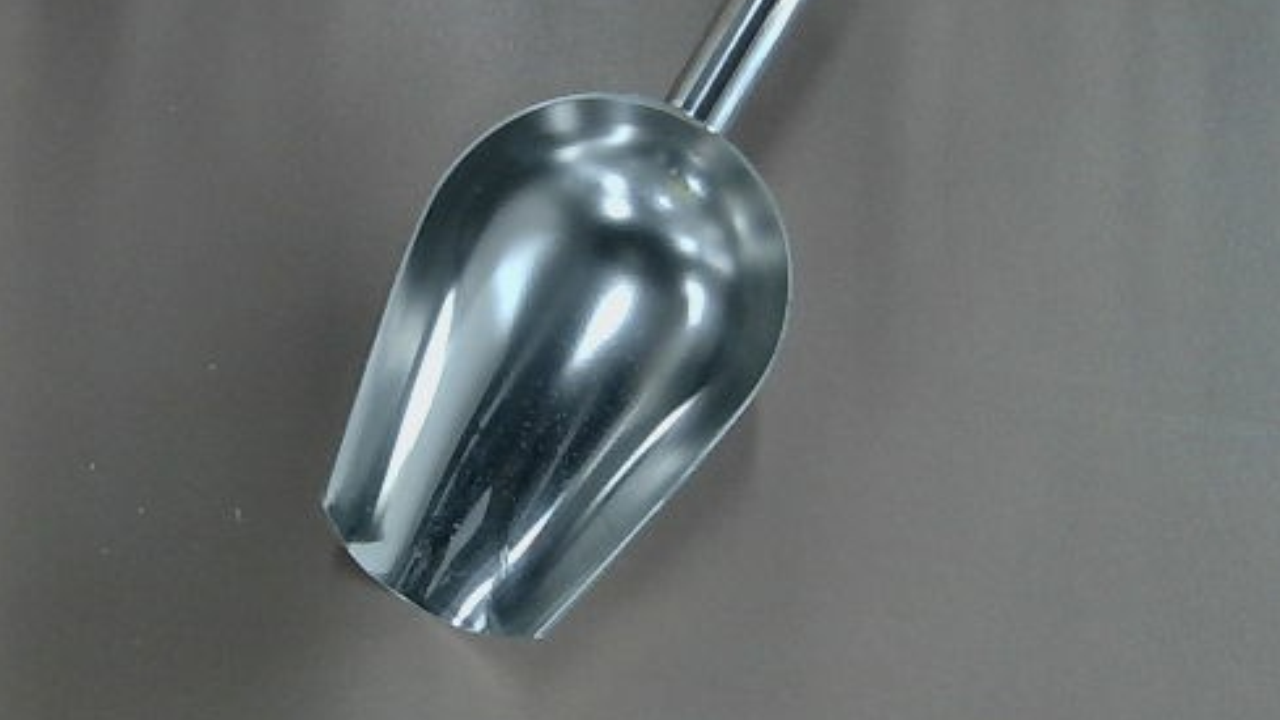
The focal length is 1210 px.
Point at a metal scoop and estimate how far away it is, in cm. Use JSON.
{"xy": [585, 315], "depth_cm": 32.1}
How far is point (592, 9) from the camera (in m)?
0.354
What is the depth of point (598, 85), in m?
0.351
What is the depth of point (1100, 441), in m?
0.336
